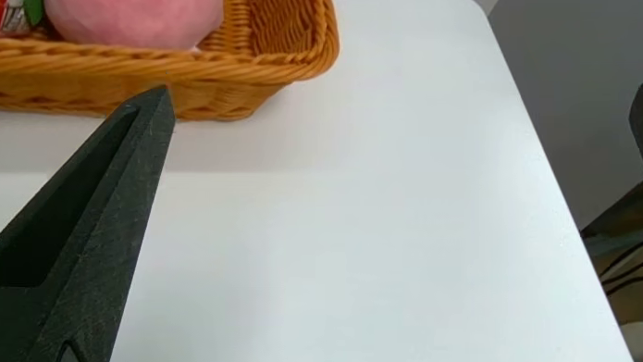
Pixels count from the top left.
- Which object has the greater depth, pixel column 181, row 56 or pixel column 513, row 210?
- pixel column 513, row 210
- Pixel column 398, row 236 — depth (cm)?
- 38.8 centimetres
- Give the depth of pixel column 87, row 96 relative to the camera. I need it in cm.
- 35.8 centimetres
